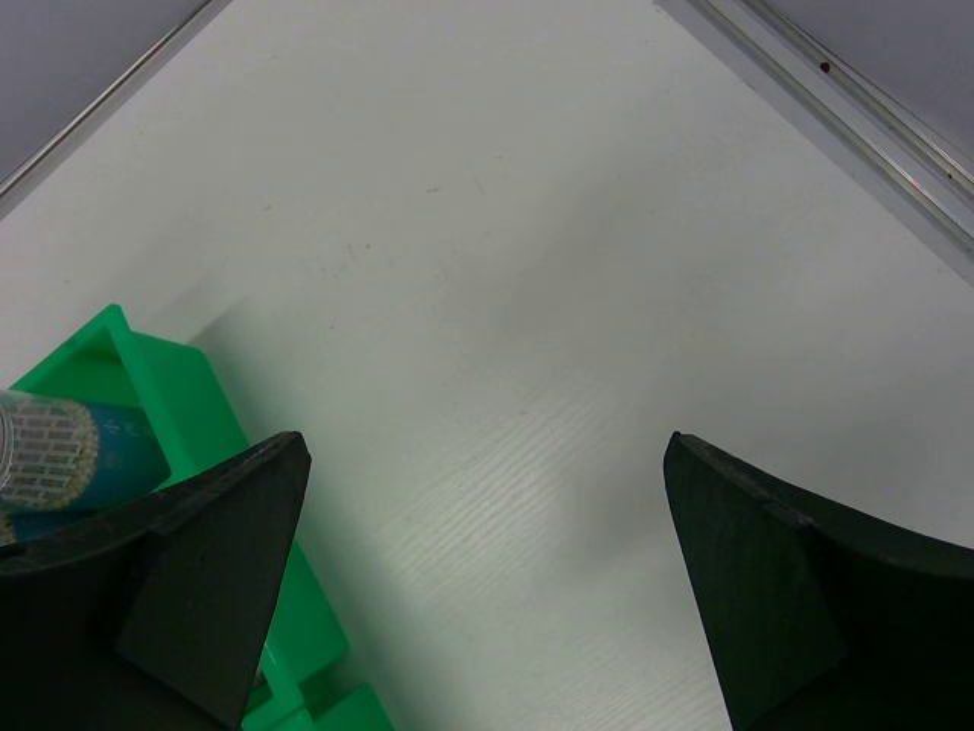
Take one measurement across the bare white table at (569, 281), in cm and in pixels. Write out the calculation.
Real size ≈ 38.6 cm
Endpoints: (314, 568), (745, 86)
Size in the image = √((745 − 314)² + (568 − 86)²) = 647 px
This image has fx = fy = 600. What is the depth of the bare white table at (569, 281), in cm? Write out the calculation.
Depth = focal length × real size / size in the image = 600 × 38.6 / 647 = 35.8 cm
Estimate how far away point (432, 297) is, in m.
0.375
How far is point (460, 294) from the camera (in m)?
0.371
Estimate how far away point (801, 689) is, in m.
0.084
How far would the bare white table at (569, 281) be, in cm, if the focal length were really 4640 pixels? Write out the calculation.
Depth = focal length × real size / size in the image = 4640 × 38.6 / 647 = 276.8 cm
